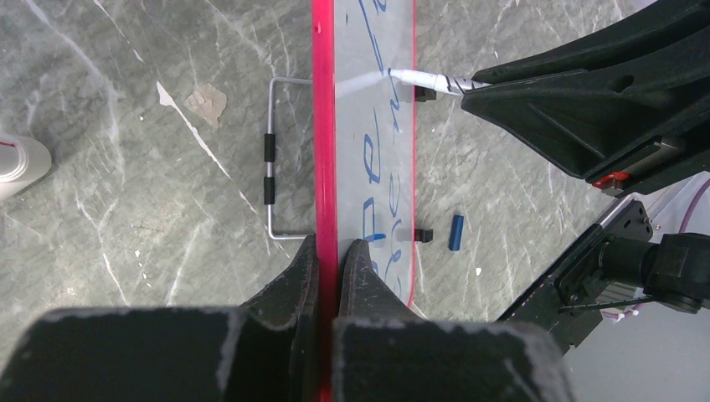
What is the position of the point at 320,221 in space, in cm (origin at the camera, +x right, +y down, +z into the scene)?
(-1.1, 0.6, 11.4)

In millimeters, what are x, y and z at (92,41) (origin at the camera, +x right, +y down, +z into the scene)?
(-209, -129, 286)

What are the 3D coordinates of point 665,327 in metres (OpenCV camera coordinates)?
(0.518, 0.207, 0.595)

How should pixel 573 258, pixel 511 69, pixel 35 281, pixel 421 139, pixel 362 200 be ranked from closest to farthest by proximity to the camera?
pixel 362 200 < pixel 511 69 < pixel 35 281 < pixel 421 139 < pixel 573 258

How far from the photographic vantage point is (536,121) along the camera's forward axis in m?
0.197

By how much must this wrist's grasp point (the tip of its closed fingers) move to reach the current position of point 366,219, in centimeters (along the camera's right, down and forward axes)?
(1.1, -1.0, 0.6)

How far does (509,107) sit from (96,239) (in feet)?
1.068

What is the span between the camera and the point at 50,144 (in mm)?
281

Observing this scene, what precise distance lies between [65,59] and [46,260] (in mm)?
160

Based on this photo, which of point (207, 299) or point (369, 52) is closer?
point (369, 52)

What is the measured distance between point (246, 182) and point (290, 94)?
0.308 feet

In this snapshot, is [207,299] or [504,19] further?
[504,19]

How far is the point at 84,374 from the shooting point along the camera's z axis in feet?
0.099

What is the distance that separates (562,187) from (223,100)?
0.438 metres

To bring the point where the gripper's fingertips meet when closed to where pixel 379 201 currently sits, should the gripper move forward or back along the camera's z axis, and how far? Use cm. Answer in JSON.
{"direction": "forward", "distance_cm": 3.6}

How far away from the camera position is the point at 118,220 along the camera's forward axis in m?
0.301

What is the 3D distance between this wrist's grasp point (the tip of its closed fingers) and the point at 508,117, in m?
0.127

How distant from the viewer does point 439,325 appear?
3.3 centimetres

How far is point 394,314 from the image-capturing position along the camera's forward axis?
0.244ft

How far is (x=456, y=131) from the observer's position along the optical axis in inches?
16.51

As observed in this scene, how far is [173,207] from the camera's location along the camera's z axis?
12.43 inches

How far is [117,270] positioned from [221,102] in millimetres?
169

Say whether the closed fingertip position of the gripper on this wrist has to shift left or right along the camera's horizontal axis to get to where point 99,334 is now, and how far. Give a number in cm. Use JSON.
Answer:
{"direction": "left", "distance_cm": 1.7}

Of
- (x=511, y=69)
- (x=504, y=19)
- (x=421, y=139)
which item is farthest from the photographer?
(x=504, y=19)

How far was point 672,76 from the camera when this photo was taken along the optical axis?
13.5 cm

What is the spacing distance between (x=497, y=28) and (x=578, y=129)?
30.4 cm
